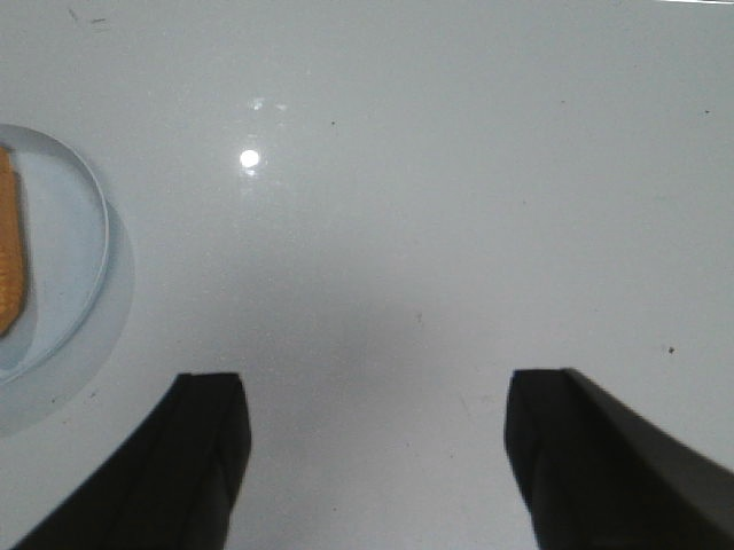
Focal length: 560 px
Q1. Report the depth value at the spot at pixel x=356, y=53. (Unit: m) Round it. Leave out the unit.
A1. 0.42

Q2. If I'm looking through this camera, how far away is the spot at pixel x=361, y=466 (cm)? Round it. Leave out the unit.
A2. 32

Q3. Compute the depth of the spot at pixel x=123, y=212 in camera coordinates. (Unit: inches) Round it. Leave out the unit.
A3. 15

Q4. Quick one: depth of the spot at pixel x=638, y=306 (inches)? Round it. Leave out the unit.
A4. 14

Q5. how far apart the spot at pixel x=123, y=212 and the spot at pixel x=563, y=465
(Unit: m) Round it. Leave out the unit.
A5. 0.35

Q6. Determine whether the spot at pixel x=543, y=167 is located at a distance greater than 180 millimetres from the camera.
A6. yep

